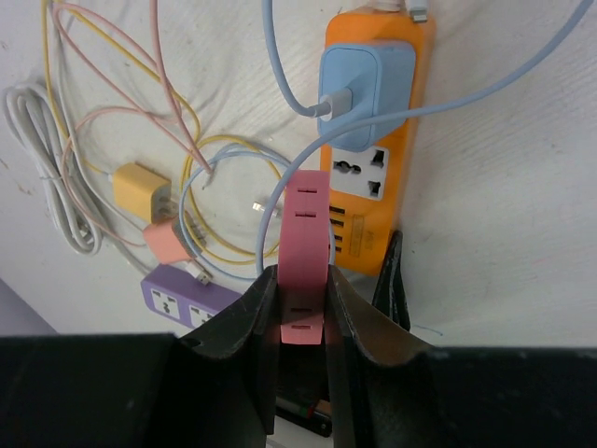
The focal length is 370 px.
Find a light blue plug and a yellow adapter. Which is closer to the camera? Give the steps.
Light blue plug: pixel (376, 70), depth ≈ 15.4 cm
Yellow adapter: pixel (142, 191), depth ≈ 31.3 cm
Compare the depths: 15.4 < 31.3
Answer: light blue plug
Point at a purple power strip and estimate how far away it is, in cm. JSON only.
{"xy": [173, 294], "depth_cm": 37.4}
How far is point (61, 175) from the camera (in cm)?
35.0
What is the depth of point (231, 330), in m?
0.082
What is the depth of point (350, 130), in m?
0.167
